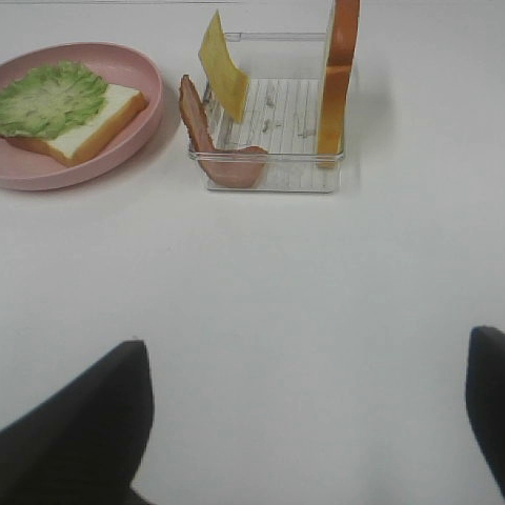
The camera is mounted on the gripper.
For the bread slice at (80, 144) versus the brown bacon strip at (231, 174), the item nearer the tool tip is the brown bacon strip.
